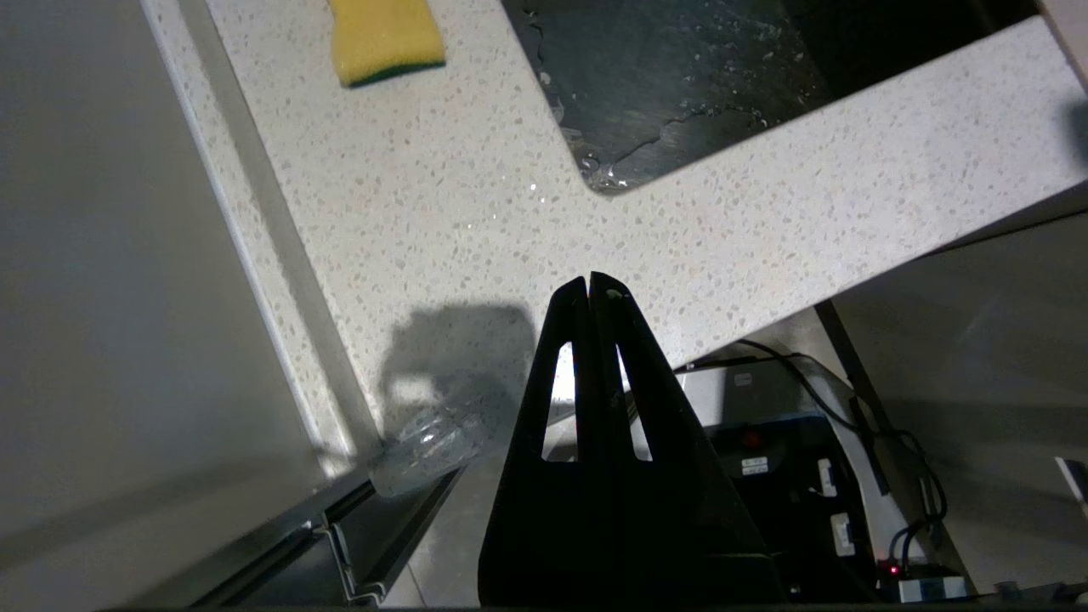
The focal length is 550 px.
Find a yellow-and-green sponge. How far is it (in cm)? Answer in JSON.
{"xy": [383, 38], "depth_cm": 29.5}
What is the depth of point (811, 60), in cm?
57.2
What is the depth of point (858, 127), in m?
0.319
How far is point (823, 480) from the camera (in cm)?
100.2
